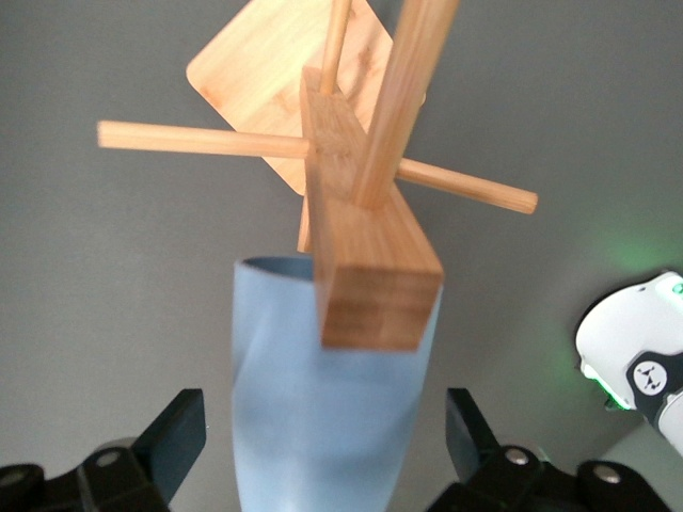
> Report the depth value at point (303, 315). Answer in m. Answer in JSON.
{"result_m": 0.129}
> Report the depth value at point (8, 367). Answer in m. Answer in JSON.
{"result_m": 0.521}
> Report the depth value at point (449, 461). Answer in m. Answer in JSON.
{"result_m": 0.714}
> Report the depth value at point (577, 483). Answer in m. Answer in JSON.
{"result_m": 0.099}
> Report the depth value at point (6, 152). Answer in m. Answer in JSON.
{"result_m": 0.386}
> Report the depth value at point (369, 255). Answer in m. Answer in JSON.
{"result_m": 0.095}
